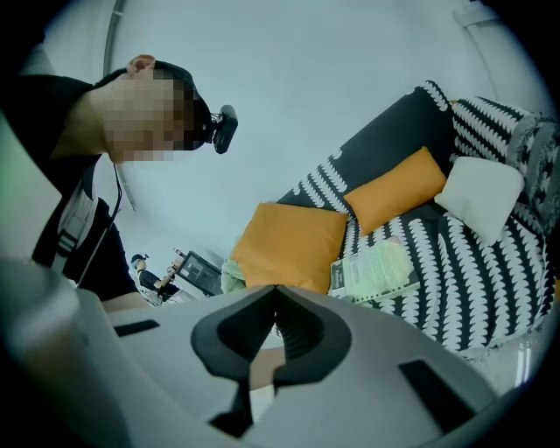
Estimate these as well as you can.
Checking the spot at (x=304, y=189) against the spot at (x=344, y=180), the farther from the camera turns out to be the spot at (x=304, y=189).
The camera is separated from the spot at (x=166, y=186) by 114.1 cm.
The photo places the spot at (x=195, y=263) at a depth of 158.3 cm.
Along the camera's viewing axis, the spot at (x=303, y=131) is 51.0 cm out.
